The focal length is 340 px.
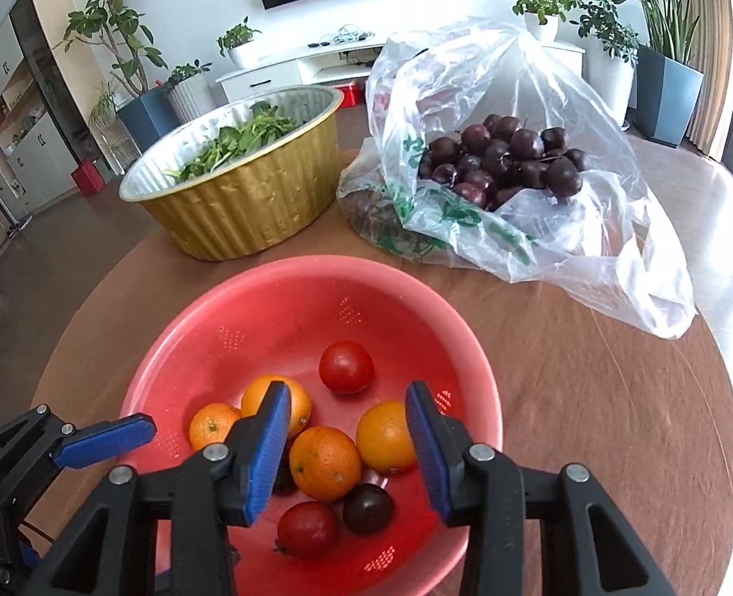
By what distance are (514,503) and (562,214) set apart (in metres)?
0.21

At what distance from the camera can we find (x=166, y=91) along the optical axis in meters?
1.58

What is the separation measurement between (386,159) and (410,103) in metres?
0.05

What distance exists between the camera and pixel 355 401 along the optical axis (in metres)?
0.19

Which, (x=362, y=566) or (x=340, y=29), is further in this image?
(x=340, y=29)

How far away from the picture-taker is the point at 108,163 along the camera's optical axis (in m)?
2.05

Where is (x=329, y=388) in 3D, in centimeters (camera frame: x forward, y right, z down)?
(18.5, -2.1, 5.2)

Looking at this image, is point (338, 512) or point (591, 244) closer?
point (338, 512)

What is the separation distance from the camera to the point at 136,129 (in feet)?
5.67

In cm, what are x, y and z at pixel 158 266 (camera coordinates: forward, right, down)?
(32.0, -23.1, -3.6)

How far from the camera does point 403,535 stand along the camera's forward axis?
11.8 cm

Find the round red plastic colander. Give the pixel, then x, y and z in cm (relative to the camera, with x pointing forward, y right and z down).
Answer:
[194,342], at (18.4, -10.5, 2.7)

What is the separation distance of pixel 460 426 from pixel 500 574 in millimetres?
53

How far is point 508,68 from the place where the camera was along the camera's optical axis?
221 millimetres

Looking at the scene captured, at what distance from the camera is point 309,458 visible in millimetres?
142

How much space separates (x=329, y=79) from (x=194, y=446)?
193.2cm

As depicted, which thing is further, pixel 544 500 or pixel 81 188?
pixel 81 188

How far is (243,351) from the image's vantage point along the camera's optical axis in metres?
0.20
